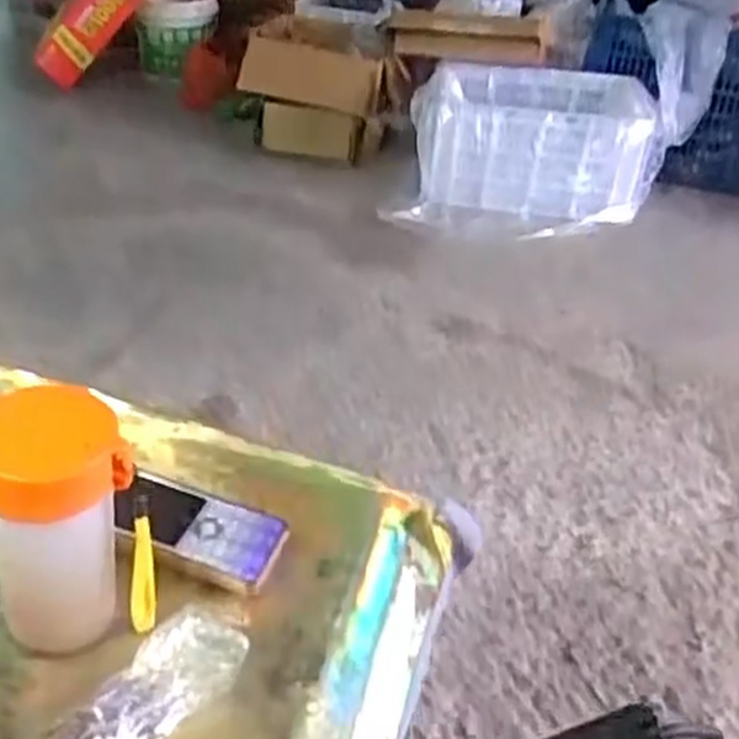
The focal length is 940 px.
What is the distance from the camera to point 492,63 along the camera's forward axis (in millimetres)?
2399

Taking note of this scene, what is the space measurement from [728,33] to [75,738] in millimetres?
2184

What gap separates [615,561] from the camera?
1355 millimetres

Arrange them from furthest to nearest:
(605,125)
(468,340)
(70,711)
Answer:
(605,125)
(468,340)
(70,711)

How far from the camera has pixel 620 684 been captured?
120.2 cm

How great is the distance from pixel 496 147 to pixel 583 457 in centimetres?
94.6

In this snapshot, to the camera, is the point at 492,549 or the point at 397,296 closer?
the point at 492,549

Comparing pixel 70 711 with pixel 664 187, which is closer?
pixel 70 711

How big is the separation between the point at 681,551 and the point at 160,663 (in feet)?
3.449

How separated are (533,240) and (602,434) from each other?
647 mm

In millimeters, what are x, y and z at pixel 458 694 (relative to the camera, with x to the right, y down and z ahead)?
(104, 385, 1163)

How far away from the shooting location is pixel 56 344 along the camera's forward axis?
1576 millimetres

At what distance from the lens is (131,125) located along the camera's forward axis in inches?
97.45

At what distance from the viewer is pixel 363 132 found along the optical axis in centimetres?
246.2

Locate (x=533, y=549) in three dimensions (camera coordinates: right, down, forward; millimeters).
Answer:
(227, 250, 1358)

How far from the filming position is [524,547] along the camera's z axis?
1359mm

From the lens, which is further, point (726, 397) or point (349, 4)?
point (349, 4)

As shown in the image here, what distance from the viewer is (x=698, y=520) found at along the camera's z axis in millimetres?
1443

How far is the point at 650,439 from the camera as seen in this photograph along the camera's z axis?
1.575 m

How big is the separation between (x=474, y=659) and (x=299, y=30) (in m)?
1.826

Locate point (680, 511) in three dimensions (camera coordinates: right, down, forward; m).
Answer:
(0.458, 0.208, 1.460)

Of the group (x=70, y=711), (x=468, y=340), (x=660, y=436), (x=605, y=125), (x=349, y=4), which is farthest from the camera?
(x=349, y=4)

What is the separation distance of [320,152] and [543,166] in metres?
0.593
